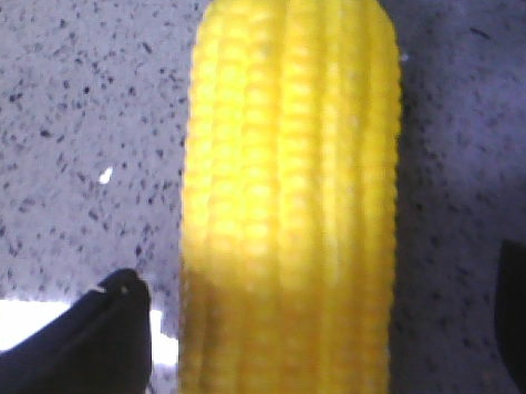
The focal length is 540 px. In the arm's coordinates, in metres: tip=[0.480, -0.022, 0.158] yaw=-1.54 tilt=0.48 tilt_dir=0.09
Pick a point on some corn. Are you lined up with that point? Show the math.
Corn: pixel (289, 189)
Going straight down, the gripper lands at: (330, 305)
Error right in the picture ≈ -0.008 m
Error up in the picture ≈ 0.025 m
Picture right, in the arm's axes = (cos(yaw), sin(yaw)) = (cos(-1.54), sin(-1.54)) = (0.031, -1.000)
Picture up, in the arm's axes = (-sin(yaw), cos(yaw)) = (1.000, 0.031)
Move = error right * picture right + error up * picture up = -0.008 * (0.031, -1.000) + 0.025 * (1.000, 0.031) = (0.025, 0.009) m
Goal = tip + move = (0.480, -0.022) + (0.025, 0.009) = (0.505, -0.013) m
Distance to move = sqrt(0.025^2 + 0.009^2) = 0.027 m
Lined up (within 0.02 m)? 0.027 >= 0.02, so no
